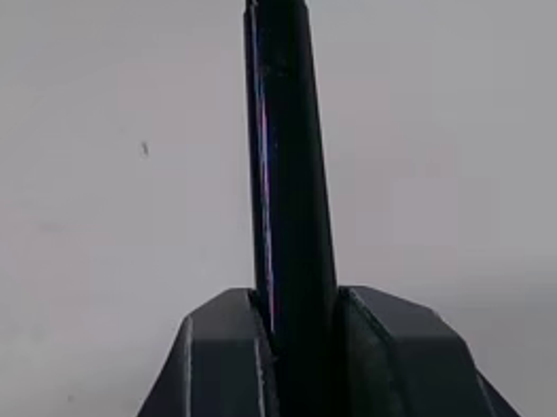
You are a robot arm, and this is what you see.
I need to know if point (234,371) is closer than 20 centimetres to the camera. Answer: Yes
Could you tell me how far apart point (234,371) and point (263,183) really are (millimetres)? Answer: approx 30 millimetres
